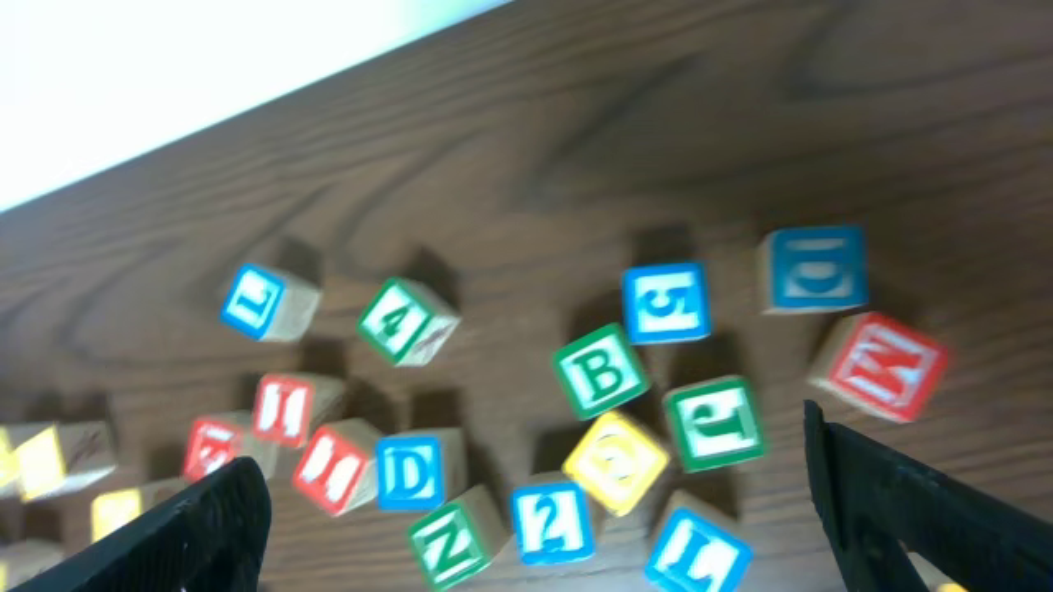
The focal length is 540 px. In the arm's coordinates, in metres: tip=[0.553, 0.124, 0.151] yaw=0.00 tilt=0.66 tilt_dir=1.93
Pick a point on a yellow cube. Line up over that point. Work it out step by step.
Yellow cube: at (616, 462)
Where the gripper would land: (604, 437)
Offset right in the picture ≈ 0.004 m
Offset up in the picture ≈ -0.009 m
Picture right, in the arm's axes = (cos(yaw), sin(yaw)) = (cos(0.00), sin(0.00)) = (1.000, 0.000)
Picture up, in the arm's axes = (-sin(yaw), cos(yaw)) = (0.000, 1.000)
Move = offset right * picture right + offset up * picture up = 0.004 * (1.000, 0.000) + (-0.009) * (0.000, 1.000) = (0.004, -0.009) m
Target = tip + move = (0.553, 0.124) + (0.004, -0.009) = (0.557, 0.115) m
Length of the move = sqrt(0.004^2 + (-0.009)^2) = 0.010 m
Already lined up (within 0.02 m)? 0.010 < 0.02, so yes
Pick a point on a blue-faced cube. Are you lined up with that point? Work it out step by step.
Blue-faced cube: at (813, 257)
Where the gripper would land: (604, 437)
Offset right in the picture ≈ 0.080 m
Offset up in the picture ≈ 0.068 m
Picture right, in the arm's axes = (cos(yaw), sin(yaw)) = (cos(0.00), sin(0.00)) = (1.000, 0.000)
Picture up, in the arm's axes = (-sin(yaw), cos(yaw)) = (0.000, 1.000)
Move = offset right * picture right + offset up * picture up = 0.080 * (1.000, 0.000) + 0.068 * (0.000, 1.000) = (0.080, 0.068) m
Target = tip + move = (0.553, 0.124) + (0.080, 0.068) = (0.633, 0.192) m
Length of the move = sqrt(0.080^2 + 0.068^2) = 0.105 m
Lined up (within 0.02 m)? 0.105 >= 0.02, so no
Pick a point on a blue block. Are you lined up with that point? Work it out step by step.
Blue block: at (663, 288)
Where the gripper would land: (604, 437)
Offset right in the picture ≈ 0.025 m
Offset up in the picture ≈ 0.059 m
Picture right, in the arm's axes = (cos(yaw), sin(yaw)) = (cos(0.00), sin(0.00)) = (1.000, 0.000)
Picture up, in the arm's axes = (-sin(yaw), cos(yaw)) = (0.000, 1.000)
Move = offset right * picture right + offset up * picture up = 0.025 * (1.000, 0.000) + 0.059 * (0.000, 1.000) = (0.025, 0.059) m
Target = tip + move = (0.553, 0.124) + (0.025, 0.059) = (0.578, 0.183) m
Length of the move = sqrt(0.025^2 + 0.059^2) = 0.064 m
Lined up (within 0.02 m)? 0.064 >= 0.02, so no
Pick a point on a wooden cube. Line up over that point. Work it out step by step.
Wooden cube: at (334, 477)
Where the gripper would land: (604, 437)
Offset right in the picture ≈ -0.121 m
Offset up in the picture ≈ -0.021 m
Picture right, in the arm's axes = (cos(yaw), sin(yaw)) = (cos(0.00), sin(0.00)) = (1.000, 0.000)
Picture up, in the arm's axes = (-sin(yaw), cos(yaw)) = (0.000, 1.000)
Move = offset right * picture right + offset up * picture up = -0.121 * (1.000, 0.000) + (-0.021) * (0.000, 1.000) = (-0.121, -0.021) m
Target = tip + move = (0.553, 0.124) + (-0.121, -0.021) = (0.432, 0.103) m
Length of the move = sqrt((-0.121)^2 + (-0.021)^2) = 0.123 m
Already lined up (within 0.02 m)? 0.123 >= 0.02, so no
